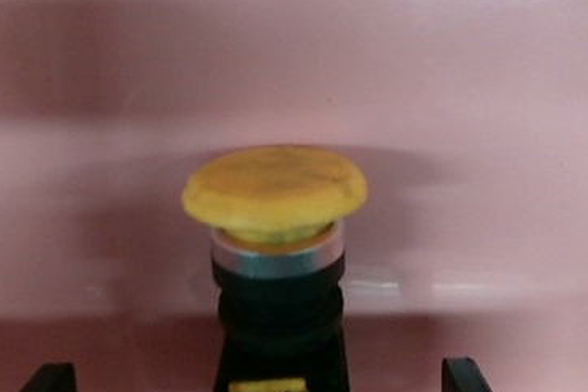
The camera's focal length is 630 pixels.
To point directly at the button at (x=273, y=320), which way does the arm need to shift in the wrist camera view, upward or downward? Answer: Up.
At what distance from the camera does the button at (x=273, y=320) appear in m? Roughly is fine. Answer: 0.14 m.
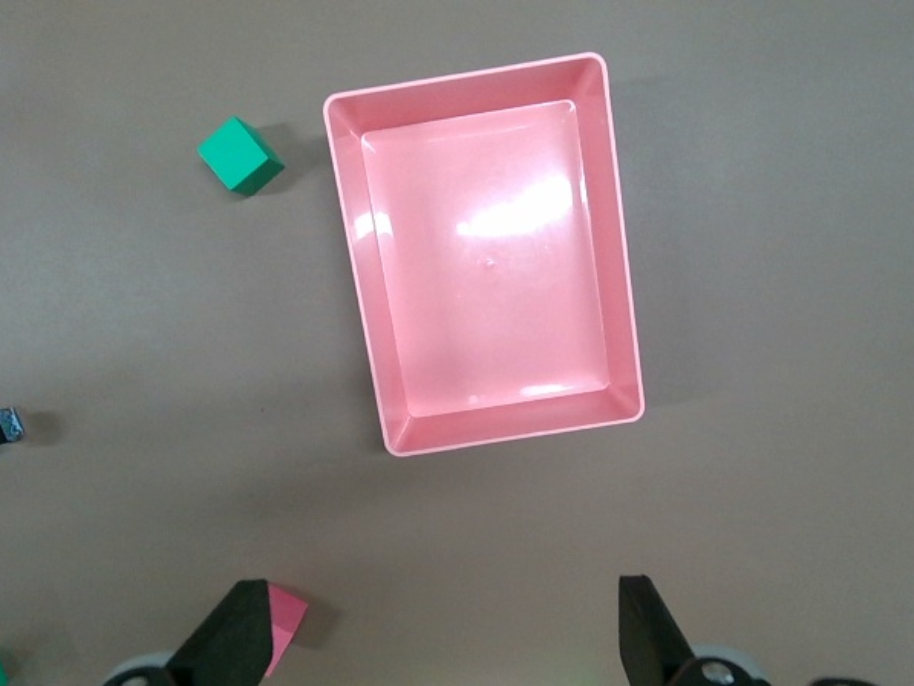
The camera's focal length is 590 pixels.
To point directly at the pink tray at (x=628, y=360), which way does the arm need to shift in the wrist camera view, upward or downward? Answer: Up.
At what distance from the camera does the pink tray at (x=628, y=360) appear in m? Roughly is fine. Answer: 0.56 m.
